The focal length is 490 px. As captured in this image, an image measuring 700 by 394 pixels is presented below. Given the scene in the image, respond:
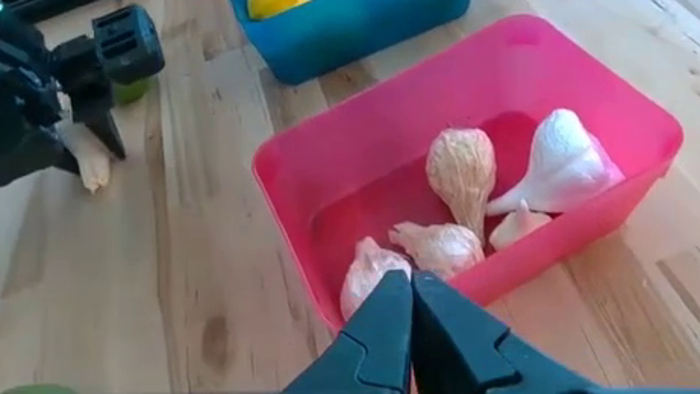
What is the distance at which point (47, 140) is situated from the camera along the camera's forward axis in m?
0.28

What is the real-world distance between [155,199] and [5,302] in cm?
11.9

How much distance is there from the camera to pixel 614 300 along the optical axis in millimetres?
244

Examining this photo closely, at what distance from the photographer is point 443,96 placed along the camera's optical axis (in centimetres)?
29.9

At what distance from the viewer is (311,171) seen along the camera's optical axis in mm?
295

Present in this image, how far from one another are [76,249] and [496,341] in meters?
0.35

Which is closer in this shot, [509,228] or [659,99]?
[509,228]

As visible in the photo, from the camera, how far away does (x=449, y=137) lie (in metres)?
0.28

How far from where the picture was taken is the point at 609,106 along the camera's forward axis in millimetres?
249

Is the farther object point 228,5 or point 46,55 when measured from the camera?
point 228,5

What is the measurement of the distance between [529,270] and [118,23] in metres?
0.29

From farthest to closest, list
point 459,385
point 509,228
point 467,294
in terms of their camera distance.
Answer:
1. point 509,228
2. point 467,294
3. point 459,385

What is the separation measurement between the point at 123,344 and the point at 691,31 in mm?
427

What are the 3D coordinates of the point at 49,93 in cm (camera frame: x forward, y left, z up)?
(29.6, 17.6, 6.1)

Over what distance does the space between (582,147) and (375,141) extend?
4.64 inches

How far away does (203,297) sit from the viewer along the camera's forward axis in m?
0.30

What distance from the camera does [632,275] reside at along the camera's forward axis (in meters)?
0.25

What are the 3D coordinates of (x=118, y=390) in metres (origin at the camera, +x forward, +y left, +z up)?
(0.282, 0.131, -0.110)

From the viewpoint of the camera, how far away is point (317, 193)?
309mm

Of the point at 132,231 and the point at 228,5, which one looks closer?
the point at 132,231

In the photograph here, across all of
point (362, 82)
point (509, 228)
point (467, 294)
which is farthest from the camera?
point (362, 82)

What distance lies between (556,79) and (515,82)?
0.03 metres

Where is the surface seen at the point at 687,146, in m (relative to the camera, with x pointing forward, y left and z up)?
(0.283, -0.201, 0.030)
